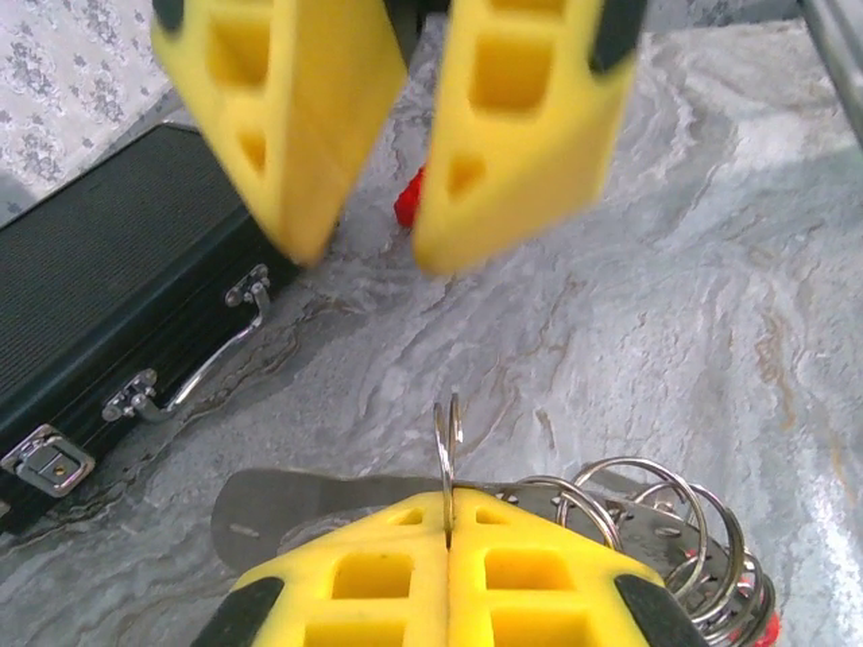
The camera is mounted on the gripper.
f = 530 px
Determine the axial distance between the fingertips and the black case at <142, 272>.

Around 225 millimeters forward.

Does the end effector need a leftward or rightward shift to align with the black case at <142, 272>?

For the black case at <142, 272>, it's left.

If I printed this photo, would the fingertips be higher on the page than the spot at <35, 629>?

Yes.

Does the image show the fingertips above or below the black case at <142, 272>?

The fingertips appear below the black case at <142, 272> in the image.

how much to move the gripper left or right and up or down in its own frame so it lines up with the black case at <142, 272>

Move 181 millimeters left and 36 millimeters down.

